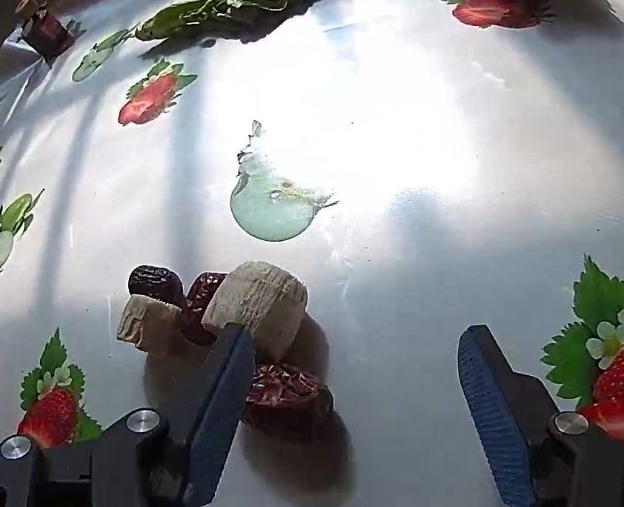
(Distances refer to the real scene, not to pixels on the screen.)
How much is the distance from the spot at pixel <488, 231> to the spot at pixel <153, 151>?
Answer:
around 21.6 cm
the depth at the spot at pixel <522, 443>?
Answer:
around 7.2 cm
The spot at pixel <423, 505> is it farther from camera than the spot at pixel <305, 205>?
Answer:
nope
How far is the spot at pixel <153, 151> from me, looking through this camera?
Answer:
around 28.3 cm
Depth ordering question: the spot at pixel <549, 228> in front of the spot at pixel <472, 345> relative to the camera?
Answer:
nope
